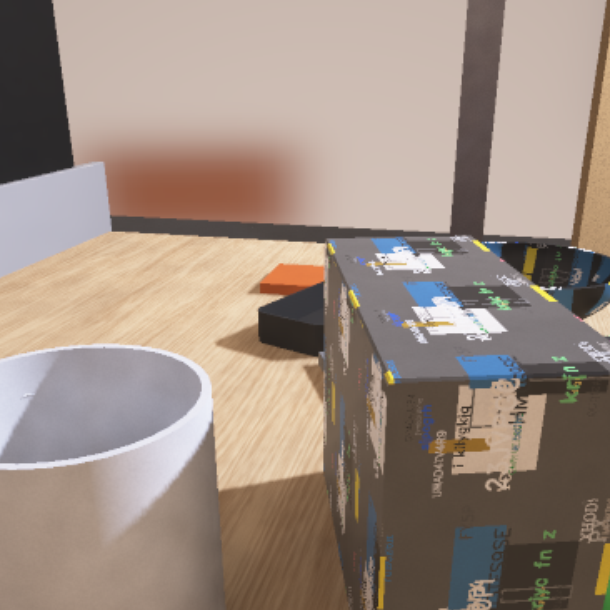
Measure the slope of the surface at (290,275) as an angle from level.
around 0°
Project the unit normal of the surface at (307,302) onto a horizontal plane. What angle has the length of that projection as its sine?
around 89°
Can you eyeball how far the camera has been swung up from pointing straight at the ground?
around 72°
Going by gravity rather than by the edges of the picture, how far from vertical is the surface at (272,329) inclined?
around 0°
